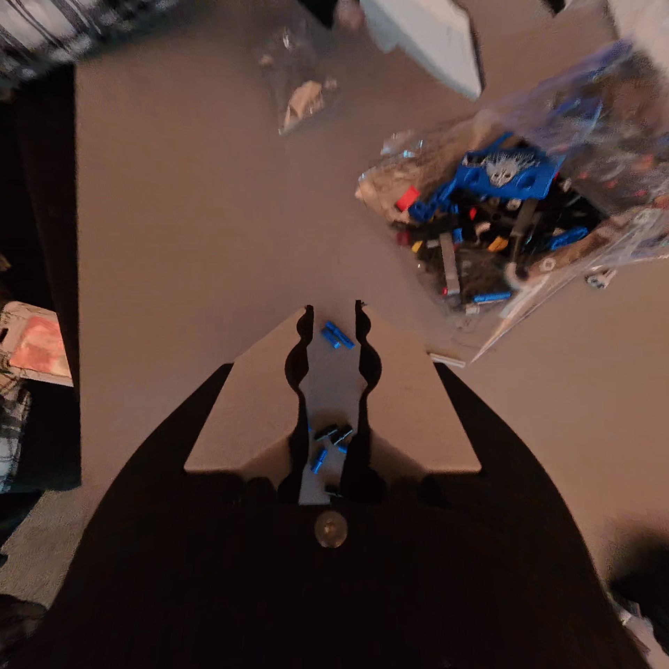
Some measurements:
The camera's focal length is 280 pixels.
Quick one: the spot at pixel <646, 265> nearer the lens than the spot at pixel <477, 474>?
Answer: No.
Is it the case that the spot at pixel <10, 85> is closer to the camera than the spot at pixel <415, 230>?
Answer: No.
What distance is the spot at pixel <2, 442> from the camera at? Reply in plain English.
Answer: From the lens, the spot at pixel <2, 442> is about 287mm away.
Where along the depth axis is the spot at pixel <548, 257>, counting from the camera? Reply in plain English.
Answer: The spot at pixel <548, 257> has a depth from the camera of 178mm.
How much distance separates the camera from the spot at pixel <598, 532>? Reply in plain English.
Answer: The distance between the camera and the spot at pixel <598, 532> comes out to 171mm.
How far is it from the spot at pixel <2, 442> over to the spot at pixel <10, 85>? Reply in plain English.
Answer: As the crow flies, the spot at pixel <2, 442> to the spot at pixel <10, 85> is 331mm.
